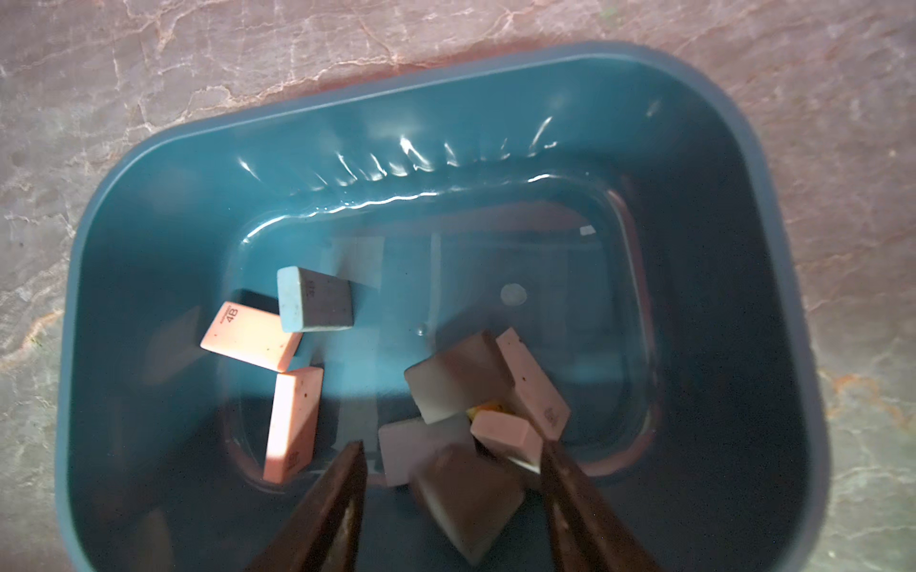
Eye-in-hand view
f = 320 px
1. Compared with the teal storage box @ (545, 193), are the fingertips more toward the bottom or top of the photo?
Bottom
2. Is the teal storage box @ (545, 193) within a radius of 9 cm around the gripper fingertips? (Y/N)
N
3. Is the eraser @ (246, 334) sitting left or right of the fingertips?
Left
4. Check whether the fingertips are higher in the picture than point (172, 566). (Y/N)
Y
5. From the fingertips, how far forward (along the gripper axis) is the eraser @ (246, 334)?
7.2 cm
